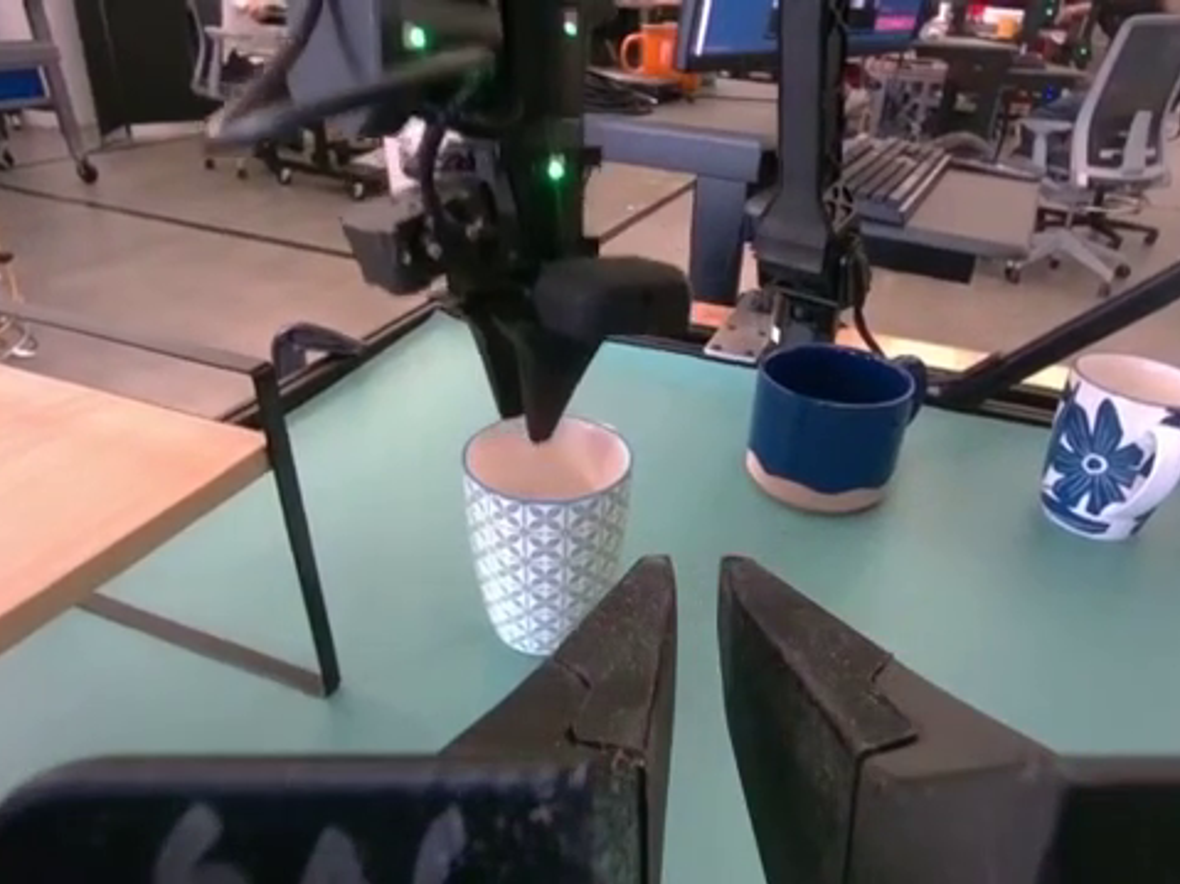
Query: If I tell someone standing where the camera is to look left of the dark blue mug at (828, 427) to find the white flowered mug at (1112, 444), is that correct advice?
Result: no
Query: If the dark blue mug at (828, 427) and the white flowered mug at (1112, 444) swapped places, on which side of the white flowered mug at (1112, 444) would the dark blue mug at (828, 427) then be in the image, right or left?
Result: right
